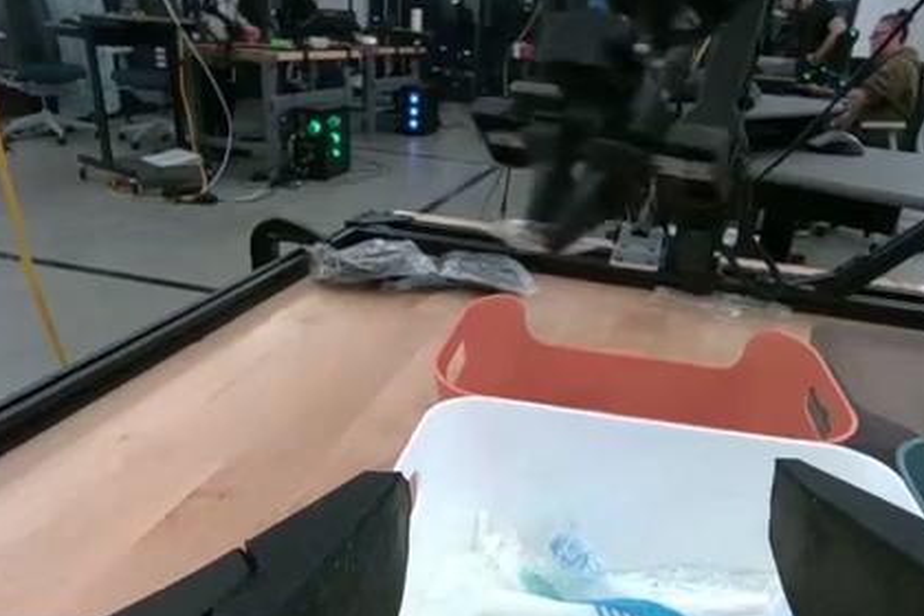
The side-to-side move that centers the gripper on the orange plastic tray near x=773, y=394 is 5 in to the right.
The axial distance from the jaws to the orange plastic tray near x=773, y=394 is 12 in.
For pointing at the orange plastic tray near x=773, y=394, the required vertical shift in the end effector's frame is down.
